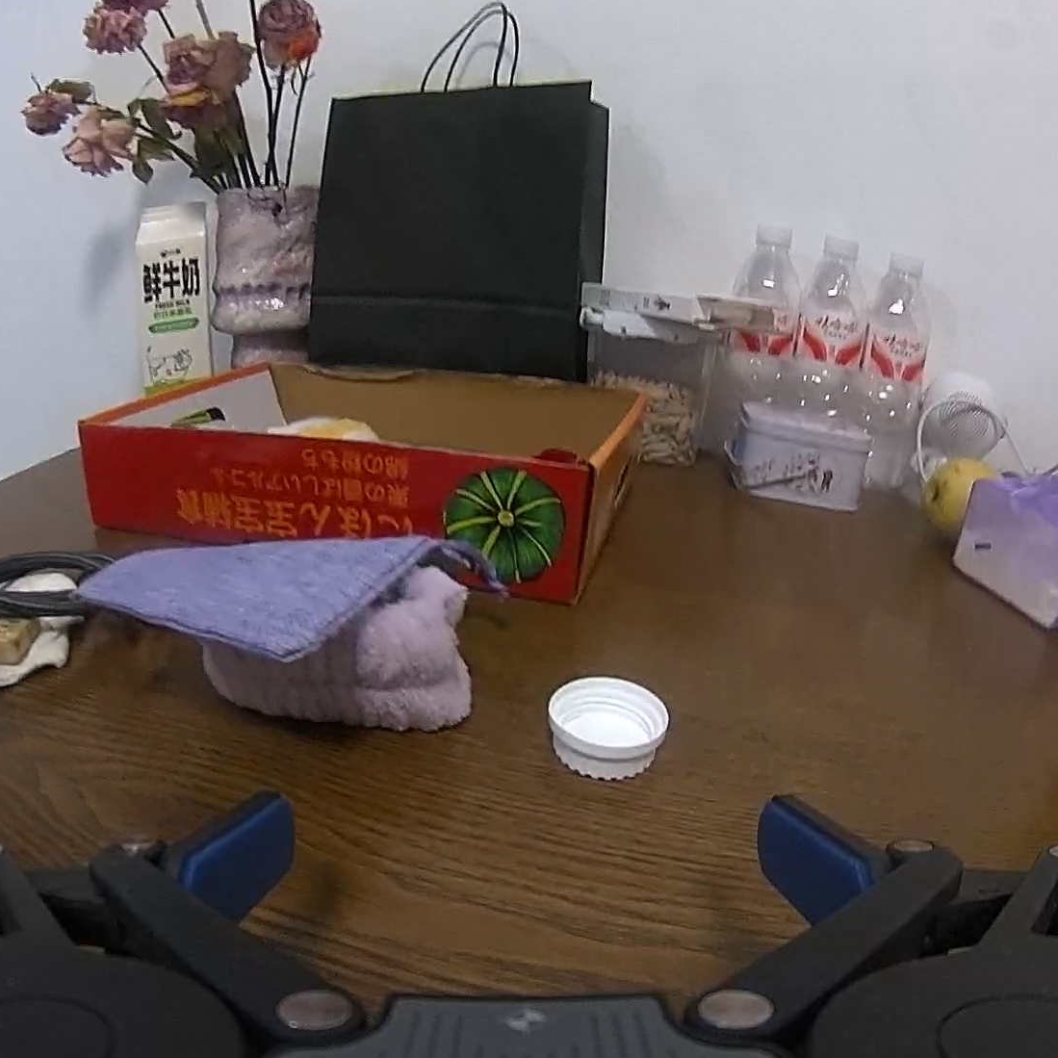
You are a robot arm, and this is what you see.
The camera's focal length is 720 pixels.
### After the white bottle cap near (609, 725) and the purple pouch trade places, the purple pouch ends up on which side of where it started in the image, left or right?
left

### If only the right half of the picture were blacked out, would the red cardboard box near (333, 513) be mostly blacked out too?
no

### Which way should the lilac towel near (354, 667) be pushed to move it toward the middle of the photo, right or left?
right

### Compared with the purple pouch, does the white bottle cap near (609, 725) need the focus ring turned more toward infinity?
no

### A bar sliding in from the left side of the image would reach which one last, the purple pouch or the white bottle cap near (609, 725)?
the purple pouch

